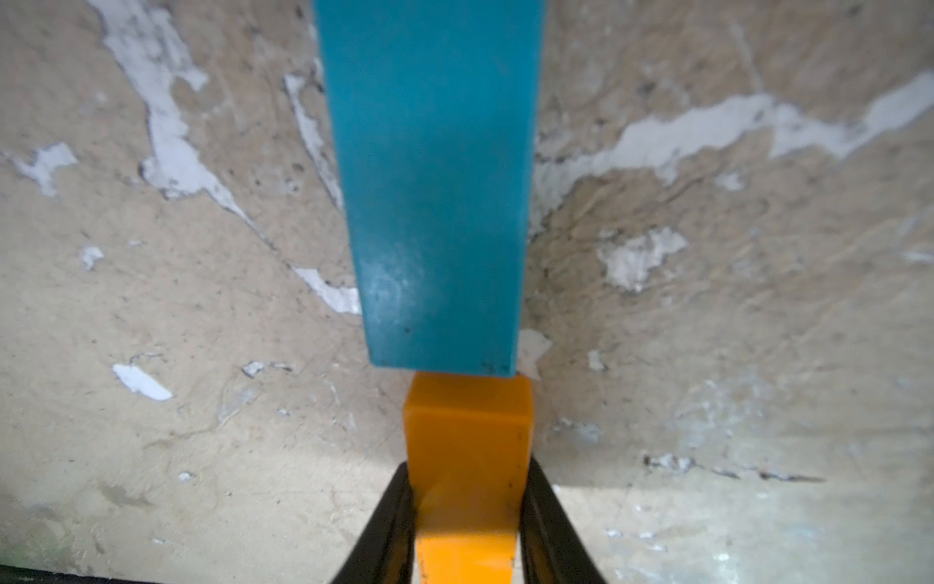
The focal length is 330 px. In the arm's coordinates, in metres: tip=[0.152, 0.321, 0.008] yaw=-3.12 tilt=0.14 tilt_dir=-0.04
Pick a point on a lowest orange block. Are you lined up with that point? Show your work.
Lowest orange block: at (467, 439)
Where the gripper would land: (466, 477)
Offset right in the image ≈ 0.002 m
Offset up in the image ≈ 0.027 m
Image right, in the arm's axes = (cos(yaw), sin(yaw)) = (cos(-3.12), sin(-3.12)) = (-1.000, -0.022)
Image up, in the arm's axes = (-sin(yaw), cos(yaw)) = (0.022, -1.000)
Move = offset right * image right + offset up * image up = 0.002 * (-1.000, -0.022) + 0.027 * (0.022, -1.000) = (-0.001, -0.027) m
Target = tip + move = (0.152, 0.321) + (-0.001, -0.027) = (0.151, 0.294) m
Length of the move = sqrt((-0.001)^2 + (-0.027)^2) = 0.027 m
Lined up (within 0.02 m)? 0.027 >= 0.02, so no
